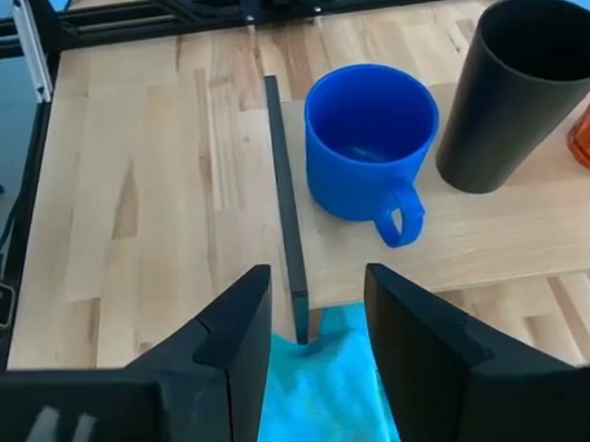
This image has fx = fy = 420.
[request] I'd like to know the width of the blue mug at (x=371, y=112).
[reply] 7.4 centimetres
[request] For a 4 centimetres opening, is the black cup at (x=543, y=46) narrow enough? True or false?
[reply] false
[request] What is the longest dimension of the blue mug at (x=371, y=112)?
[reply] 11.2 centimetres
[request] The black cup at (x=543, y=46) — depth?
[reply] 27.4 centimetres
